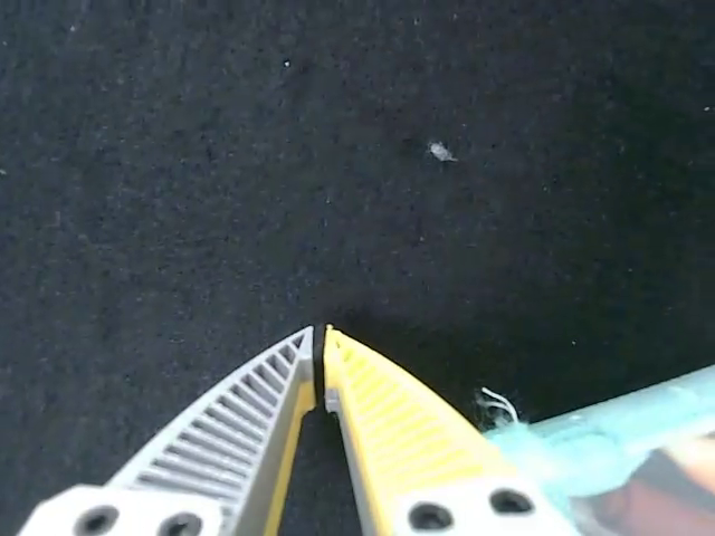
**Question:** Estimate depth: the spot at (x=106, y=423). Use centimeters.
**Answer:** Around 13.3 centimeters

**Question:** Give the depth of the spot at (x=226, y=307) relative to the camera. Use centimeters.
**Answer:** Around 13.4 centimeters

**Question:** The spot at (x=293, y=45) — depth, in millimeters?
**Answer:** Around 139 millimeters

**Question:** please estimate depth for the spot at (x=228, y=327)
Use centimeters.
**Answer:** Around 13.4 centimeters

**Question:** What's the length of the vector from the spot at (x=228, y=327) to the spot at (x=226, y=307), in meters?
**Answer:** Around 0.005 meters

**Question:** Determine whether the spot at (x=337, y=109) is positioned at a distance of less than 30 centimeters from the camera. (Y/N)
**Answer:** Y

